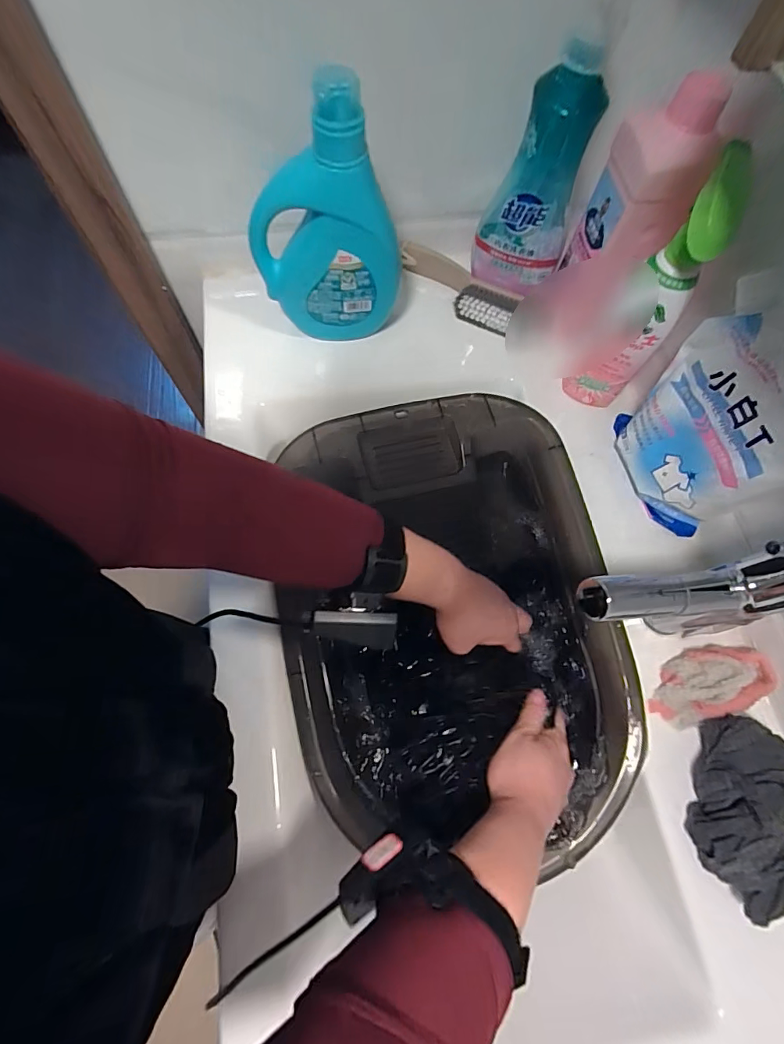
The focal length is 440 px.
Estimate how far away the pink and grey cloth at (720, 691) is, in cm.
40.4
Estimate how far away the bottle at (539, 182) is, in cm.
46.9
